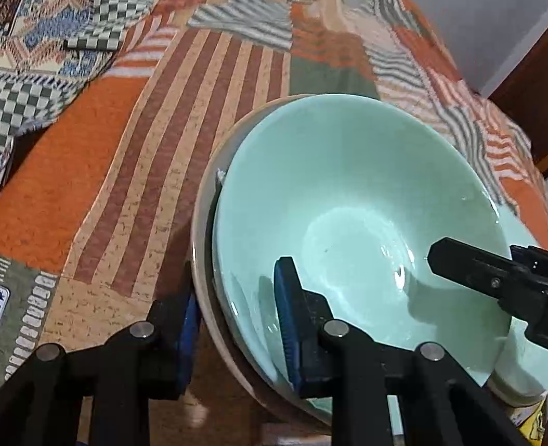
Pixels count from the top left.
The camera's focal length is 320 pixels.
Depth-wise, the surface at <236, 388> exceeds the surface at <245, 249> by 3.3 centimetres.
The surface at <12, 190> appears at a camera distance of 16.7 centimetres.
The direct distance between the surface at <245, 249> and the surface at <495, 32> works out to 236.9 centimetres.
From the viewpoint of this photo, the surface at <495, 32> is 145.9 centimetres away.
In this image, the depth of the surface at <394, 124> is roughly 15.2 centimetres.
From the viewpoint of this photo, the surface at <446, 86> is 39.4 centimetres away.
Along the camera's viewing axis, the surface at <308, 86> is 29.1 centimetres out.
